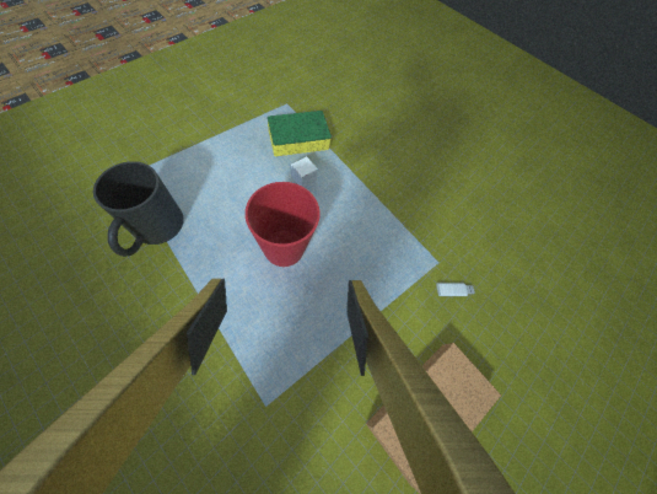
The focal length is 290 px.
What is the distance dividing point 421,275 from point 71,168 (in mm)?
574

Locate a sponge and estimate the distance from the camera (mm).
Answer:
(299, 133), 478 mm

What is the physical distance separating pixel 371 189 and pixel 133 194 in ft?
1.192

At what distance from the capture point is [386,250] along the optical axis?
0.448m

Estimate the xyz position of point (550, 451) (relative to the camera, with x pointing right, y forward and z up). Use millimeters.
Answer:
(264, 368, -244)

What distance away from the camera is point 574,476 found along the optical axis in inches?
14.23

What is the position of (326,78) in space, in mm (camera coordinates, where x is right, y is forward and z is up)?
(-7, 592, 356)

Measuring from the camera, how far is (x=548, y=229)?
0.503m

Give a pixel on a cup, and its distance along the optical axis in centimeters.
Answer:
(283,220), 41.4 centimeters

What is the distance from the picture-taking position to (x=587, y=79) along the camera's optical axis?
67.2cm

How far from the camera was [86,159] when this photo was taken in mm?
445

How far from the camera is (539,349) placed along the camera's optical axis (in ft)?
1.368

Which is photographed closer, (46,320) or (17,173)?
(46,320)

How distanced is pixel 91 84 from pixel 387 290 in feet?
2.145

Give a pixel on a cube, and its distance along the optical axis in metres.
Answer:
(303, 172), 0.449 metres

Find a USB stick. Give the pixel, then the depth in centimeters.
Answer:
(454, 289), 42.9 centimeters

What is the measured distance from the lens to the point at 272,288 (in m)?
0.401

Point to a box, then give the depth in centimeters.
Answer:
(458, 391), 35.1 centimeters

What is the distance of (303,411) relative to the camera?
349 millimetres

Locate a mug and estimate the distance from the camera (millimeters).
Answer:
(144, 218), 343 millimeters

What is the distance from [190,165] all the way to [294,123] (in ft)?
0.617
